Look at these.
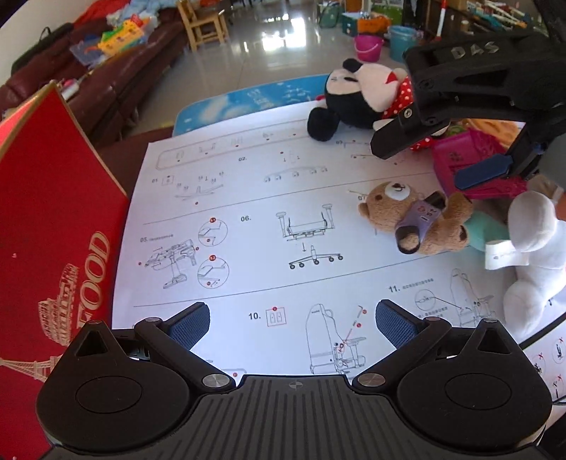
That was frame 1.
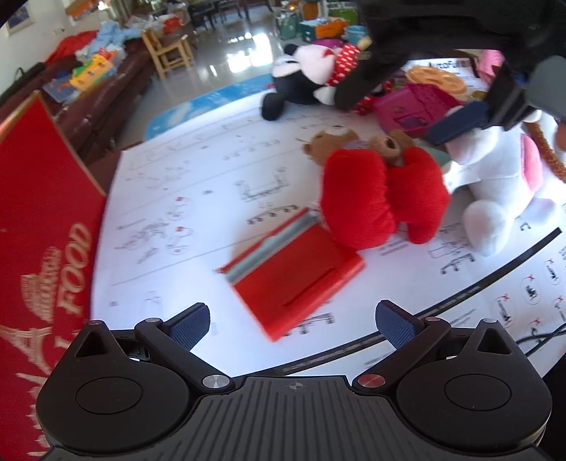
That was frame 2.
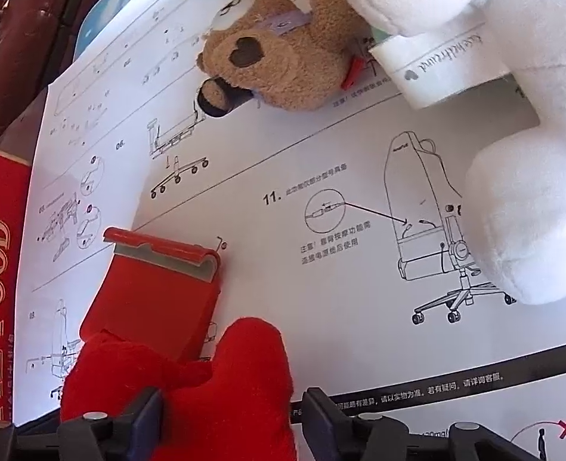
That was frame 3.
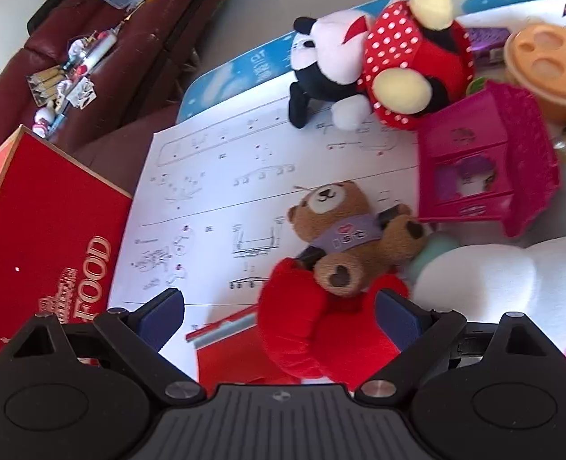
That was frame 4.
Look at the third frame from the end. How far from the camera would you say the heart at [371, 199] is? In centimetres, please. around 17.9 cm
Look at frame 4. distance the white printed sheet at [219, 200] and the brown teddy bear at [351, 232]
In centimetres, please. around 18.5 cm
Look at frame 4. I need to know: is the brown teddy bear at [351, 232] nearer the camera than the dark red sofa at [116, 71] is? yes
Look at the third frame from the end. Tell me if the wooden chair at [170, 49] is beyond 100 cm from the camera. yes
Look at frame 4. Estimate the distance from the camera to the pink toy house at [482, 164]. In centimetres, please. around 21.8 cm
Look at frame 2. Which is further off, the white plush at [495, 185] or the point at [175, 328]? the white plush at [495, 185]
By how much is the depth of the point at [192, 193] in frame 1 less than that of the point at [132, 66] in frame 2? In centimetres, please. 112.2 cm
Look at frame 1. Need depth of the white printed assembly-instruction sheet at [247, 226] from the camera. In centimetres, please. around 26.0 cm
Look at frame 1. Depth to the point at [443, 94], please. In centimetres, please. around 8.5 cm
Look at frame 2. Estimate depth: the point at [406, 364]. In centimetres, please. around 6.6 cm
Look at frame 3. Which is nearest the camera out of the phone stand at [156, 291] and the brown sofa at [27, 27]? the phone stand
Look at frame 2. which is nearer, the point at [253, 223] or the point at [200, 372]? the point at [200, 372]
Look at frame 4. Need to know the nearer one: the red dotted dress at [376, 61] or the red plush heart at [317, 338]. the red plush heart
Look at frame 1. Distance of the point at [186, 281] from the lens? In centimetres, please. around 23.5 cm
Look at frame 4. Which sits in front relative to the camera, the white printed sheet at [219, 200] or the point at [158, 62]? the white printed sheet at [219, 200]
